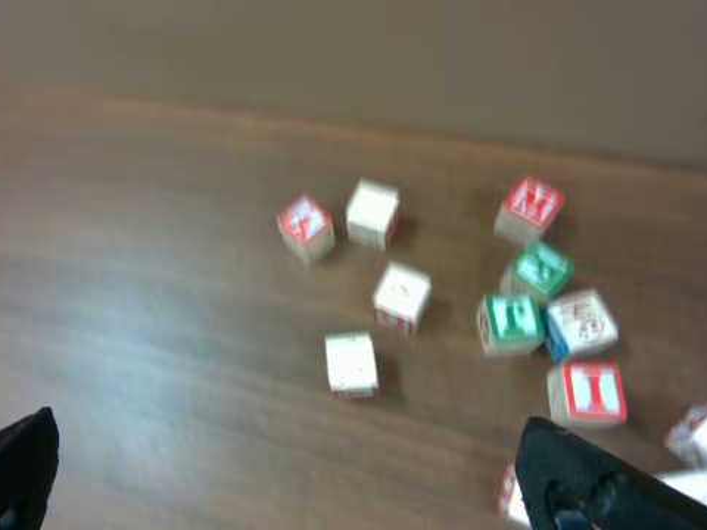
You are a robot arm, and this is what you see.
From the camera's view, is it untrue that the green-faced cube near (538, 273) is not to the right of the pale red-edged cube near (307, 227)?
yes
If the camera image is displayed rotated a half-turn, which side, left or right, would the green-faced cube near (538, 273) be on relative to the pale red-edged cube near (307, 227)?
left
